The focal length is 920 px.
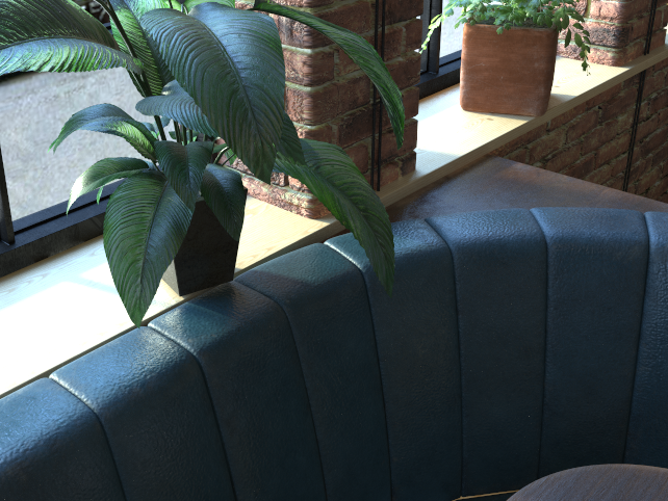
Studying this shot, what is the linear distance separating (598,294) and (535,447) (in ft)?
0.99

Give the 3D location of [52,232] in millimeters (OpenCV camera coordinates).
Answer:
(-472, -30, 1509)

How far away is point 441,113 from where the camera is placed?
7.05 ft

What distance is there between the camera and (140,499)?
1.21 meters

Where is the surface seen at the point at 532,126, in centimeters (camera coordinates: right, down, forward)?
(45, -29, 212)

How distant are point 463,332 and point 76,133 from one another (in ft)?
2.44

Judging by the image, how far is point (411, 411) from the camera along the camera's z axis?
5.18ft

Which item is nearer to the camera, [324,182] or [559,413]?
[324,182]

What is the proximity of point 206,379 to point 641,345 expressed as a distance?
781 mm

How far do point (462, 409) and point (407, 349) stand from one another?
173mm

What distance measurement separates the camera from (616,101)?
99.6 inches

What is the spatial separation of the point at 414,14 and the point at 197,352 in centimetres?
78

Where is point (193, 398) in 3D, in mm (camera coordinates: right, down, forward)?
(-194, 203, 1262)

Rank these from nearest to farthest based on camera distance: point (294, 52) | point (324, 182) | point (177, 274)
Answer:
point (324, 182) < point (177, 274) < point (294, 52)

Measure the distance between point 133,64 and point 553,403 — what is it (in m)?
0.97

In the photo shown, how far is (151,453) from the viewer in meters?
1.21

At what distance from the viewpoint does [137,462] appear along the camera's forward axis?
1.20 meters

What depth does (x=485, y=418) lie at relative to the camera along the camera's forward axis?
5.40 ft

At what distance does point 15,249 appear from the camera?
1459 millimetres

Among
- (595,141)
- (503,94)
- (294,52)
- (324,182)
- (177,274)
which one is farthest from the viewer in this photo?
(595,141)

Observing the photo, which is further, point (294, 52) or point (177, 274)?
point (294, 52)

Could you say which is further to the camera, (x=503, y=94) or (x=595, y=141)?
(x=595, y=141)

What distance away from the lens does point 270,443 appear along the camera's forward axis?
137cm
